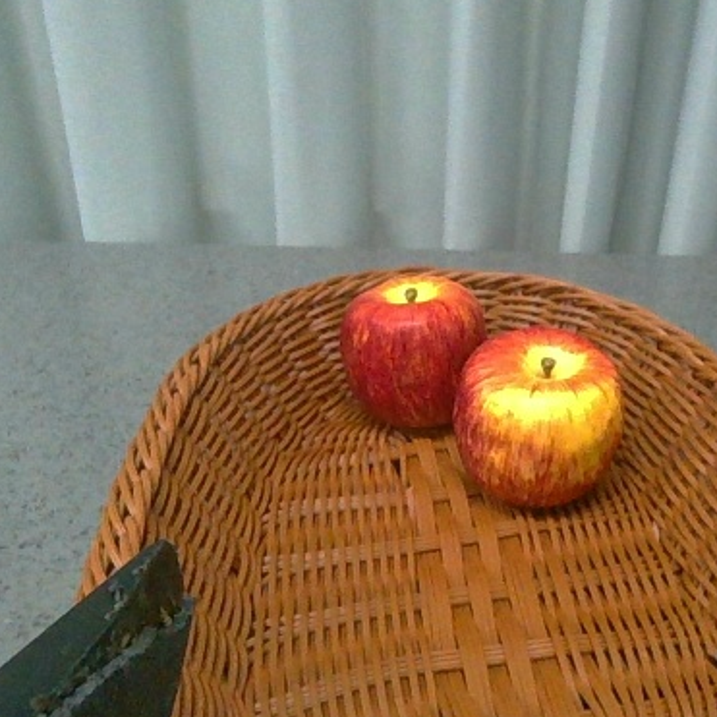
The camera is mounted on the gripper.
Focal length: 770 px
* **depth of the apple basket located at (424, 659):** 26 centimeters
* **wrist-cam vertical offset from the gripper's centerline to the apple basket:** Down 14 centimeters
